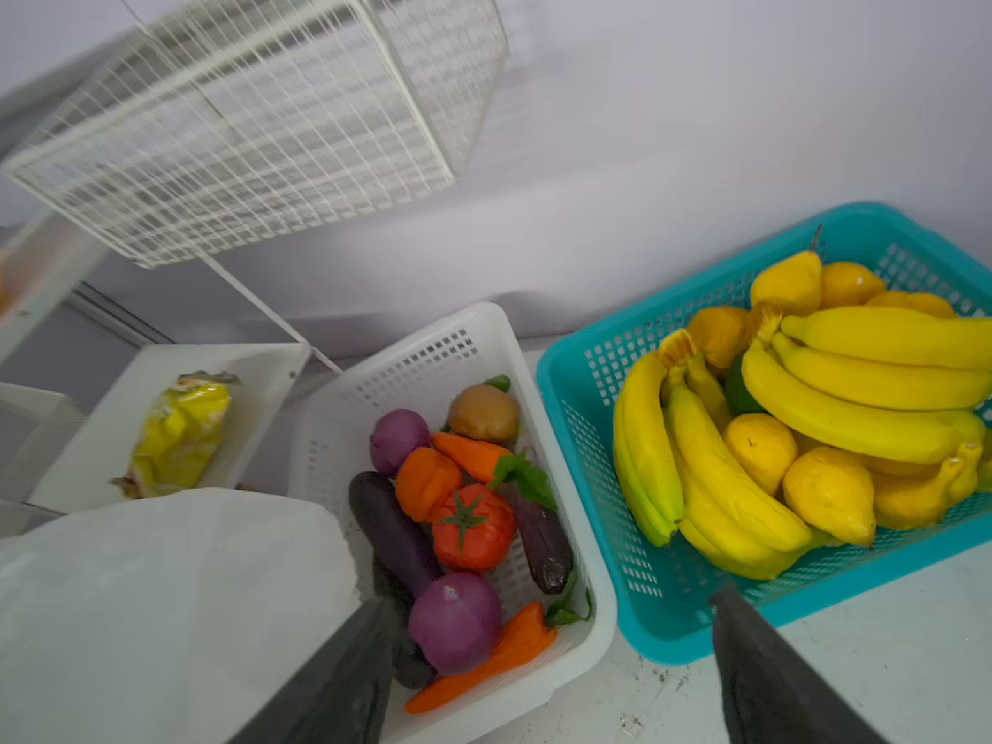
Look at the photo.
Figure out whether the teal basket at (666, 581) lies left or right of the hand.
right
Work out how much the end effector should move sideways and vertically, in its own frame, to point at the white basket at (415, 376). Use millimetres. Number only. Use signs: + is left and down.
149, 146
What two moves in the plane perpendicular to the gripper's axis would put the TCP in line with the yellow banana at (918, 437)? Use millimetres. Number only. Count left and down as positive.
-240, 71
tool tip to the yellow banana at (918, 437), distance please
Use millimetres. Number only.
298
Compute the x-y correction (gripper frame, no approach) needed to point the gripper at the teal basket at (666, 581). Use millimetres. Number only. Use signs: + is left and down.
-105, 225
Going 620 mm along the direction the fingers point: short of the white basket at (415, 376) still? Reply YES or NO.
NO
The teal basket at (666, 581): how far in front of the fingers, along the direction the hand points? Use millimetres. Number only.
187
